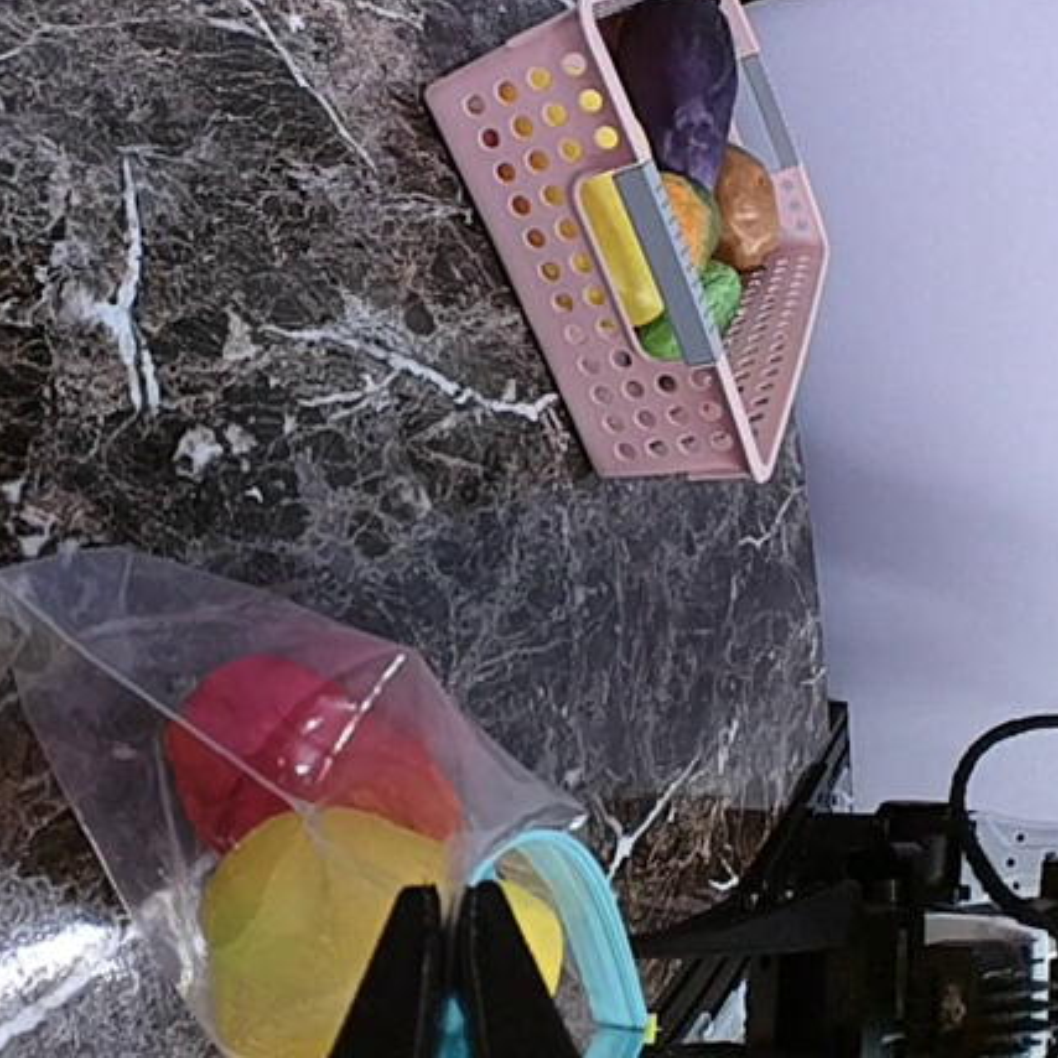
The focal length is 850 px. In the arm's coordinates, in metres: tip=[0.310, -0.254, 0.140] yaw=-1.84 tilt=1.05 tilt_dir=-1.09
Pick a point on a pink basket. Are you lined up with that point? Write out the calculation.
Pink basket: at (533, 117)
Where the gripper would land if lowered straight down: (14, 781)
Error right in the picture ≈ 0.150 m
Error up in the picture ≈ 0.223 m
Picture right, in the arm's axes = (cos(yaw), sin(yaw)) = (cos(-1.84), sin(-1.84)) = (-0.266, -0.964)
Picture up, in the arm's axes = (-sin(yaw), cos(yaw)) = (0.964, -0.266)
Move = error right × picture right + error up × picture up = 0.150 × (-0.266, -0.964) + 0.223 × (0.964, -0.266) = (0.175, -0.204) m
Goal = tip + move = (0.310, -0.254) + (0.175, -0.204) = (0.485, -0.458) m
Distance to move = √(0.175² + (-0.204)²) = 0.269 m
Lined up (within 0.02 m)? 0.269 ≥ 0.02, so no
